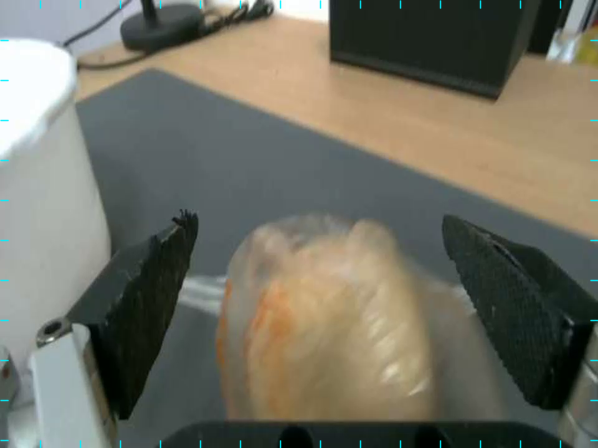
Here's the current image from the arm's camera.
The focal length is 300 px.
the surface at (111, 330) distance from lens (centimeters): 7.0
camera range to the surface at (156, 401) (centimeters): 14.2
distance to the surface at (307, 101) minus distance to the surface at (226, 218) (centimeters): 10.3
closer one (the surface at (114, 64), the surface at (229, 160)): surface at (229, 160)
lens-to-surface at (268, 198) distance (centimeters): 22.6
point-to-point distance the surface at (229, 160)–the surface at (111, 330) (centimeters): 20.1
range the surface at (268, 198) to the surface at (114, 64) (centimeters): 38.6
